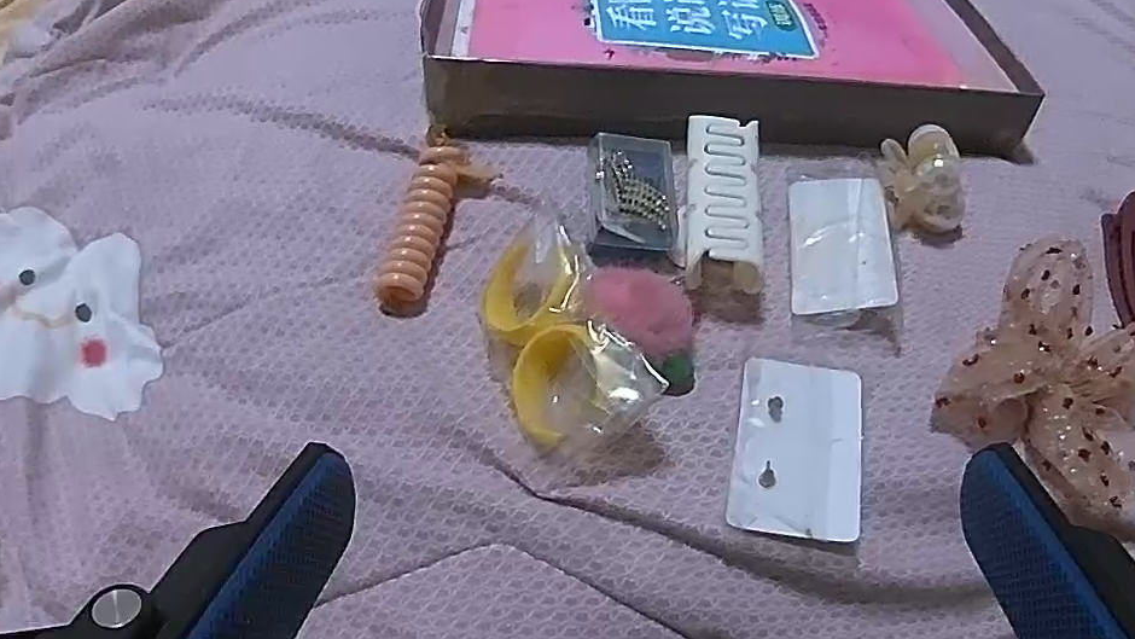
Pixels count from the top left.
<question>Of the pink pompom located at (x=649, y=315) or the beige dotted bow located at (x=1065, y=382), which one would someone be wrong to call the one on the right in this photo?
(a) the beige dotted bow
(b) the pink pompom</question>
<answer>b</answer>
<question>If someone viewed this photo upside down, would the pink pompom located at (x=649, y=315) look higher than the white comb clip located at (x=721, y=195) to them?
(a) no
(b) yes</question>
<answer>b</answer>
<question>If the earring card located at (x=799, y=454) were stacked directly on top of the beige dotted bow located at (x=1065, y=382), which way would the earring card located at (x=799, y=454) have to shift sideways in the image: left or right?
(a) left
(b) right</question>
<answer>b</answer>
<question>If the image were displayed upside down on a monitor, which of the white comb clip located at (x=721, y=195) or the pink pompom located at (x=649, y=315) would a viewer see further down the screen?
(a) the white comb clip
(b) the pink pompom</question>
<answer>a</answer>
